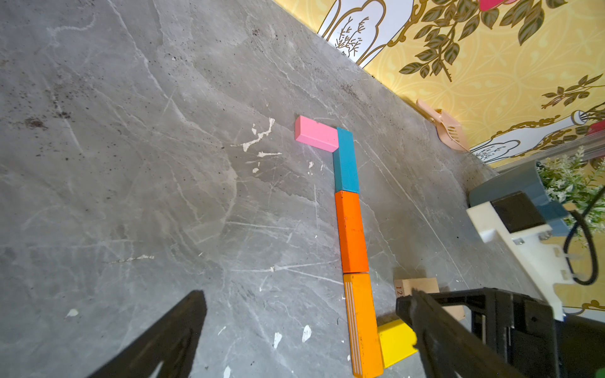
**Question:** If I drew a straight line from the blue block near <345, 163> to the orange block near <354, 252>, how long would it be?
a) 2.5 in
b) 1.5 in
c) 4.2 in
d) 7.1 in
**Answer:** c

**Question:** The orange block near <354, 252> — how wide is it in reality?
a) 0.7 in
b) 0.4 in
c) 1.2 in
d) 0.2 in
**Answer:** c

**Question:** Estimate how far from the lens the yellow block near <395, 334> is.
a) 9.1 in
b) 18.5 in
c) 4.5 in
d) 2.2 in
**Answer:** a

